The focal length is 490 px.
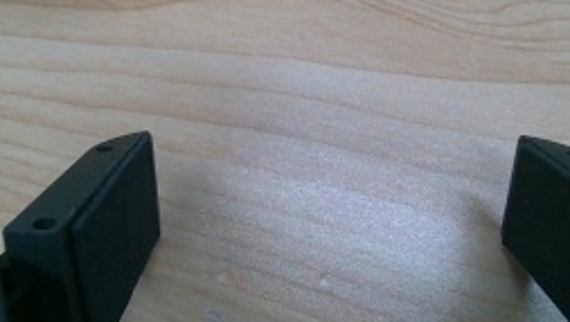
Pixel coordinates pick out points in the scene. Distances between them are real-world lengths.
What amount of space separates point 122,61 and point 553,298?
110mm

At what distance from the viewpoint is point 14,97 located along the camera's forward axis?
0.404ft

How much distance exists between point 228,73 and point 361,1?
44mm

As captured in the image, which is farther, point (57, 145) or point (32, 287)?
point (57, 145)

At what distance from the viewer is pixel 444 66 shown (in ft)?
0.420

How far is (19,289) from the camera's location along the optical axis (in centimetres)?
6.1

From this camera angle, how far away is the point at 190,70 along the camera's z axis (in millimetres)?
128

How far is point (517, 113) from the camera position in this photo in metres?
0.122

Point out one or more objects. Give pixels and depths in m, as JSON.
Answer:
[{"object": "table", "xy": [444, 14], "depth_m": 0.135}]

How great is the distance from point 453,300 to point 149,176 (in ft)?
0.224

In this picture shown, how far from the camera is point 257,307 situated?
4.12 inches

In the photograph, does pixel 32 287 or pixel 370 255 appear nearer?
pixel 32 287

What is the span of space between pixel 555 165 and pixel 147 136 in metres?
0.069

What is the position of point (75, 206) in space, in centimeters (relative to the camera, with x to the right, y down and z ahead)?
(-2.8, 0.6, 6.6)

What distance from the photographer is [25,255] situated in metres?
0.061

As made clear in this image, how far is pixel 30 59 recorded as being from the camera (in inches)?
5.05

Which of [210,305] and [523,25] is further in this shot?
[523,25]

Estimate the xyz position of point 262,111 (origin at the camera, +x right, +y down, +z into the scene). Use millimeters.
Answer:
(-6, -12, 122)
